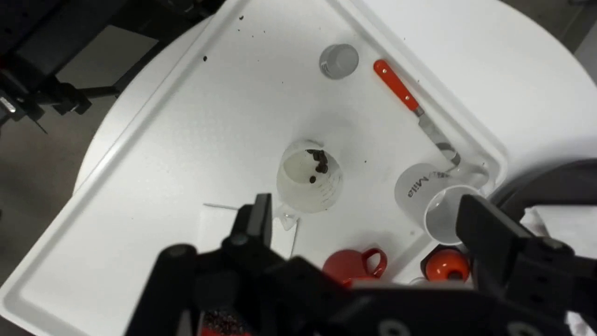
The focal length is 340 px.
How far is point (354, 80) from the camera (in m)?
0.47
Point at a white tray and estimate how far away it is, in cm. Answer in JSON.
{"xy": [186, 153], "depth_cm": 48.0}
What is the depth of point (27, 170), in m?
1.26
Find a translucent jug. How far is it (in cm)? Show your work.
Location: (310, 193)
Edges: (276, 183), (341, 188)
Size in pixels = √((341 − 276)² + (188 − 183)²) = 65 px
Actual size ≈ 8.8 cm
Depth = focal length × actual size / size in pixels = 340 × 8.8 / 65 = 46.0 cm
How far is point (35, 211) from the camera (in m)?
1.30
